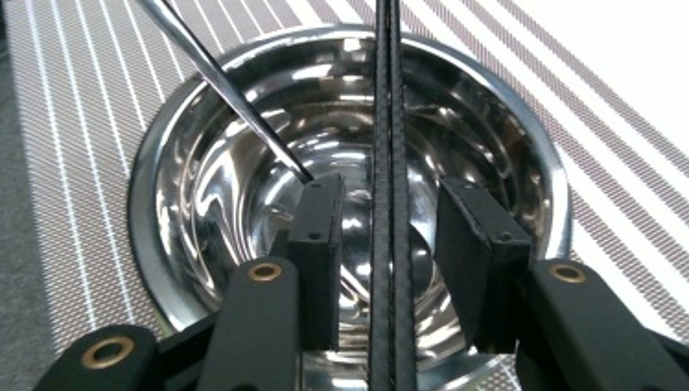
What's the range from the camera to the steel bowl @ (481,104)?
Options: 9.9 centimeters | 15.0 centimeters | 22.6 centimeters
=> 15.0 centimeters
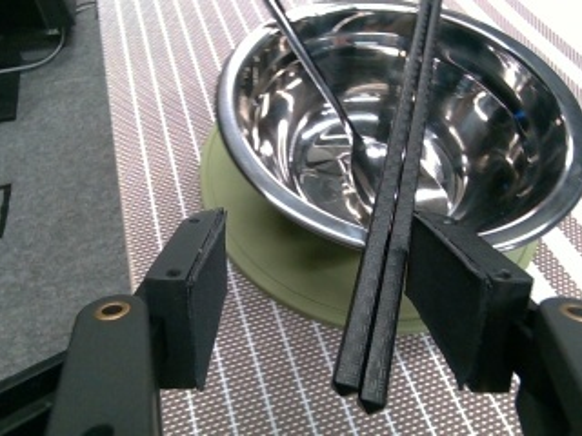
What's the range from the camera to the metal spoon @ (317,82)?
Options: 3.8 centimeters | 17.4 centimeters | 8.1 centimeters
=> 17.4 centimeters
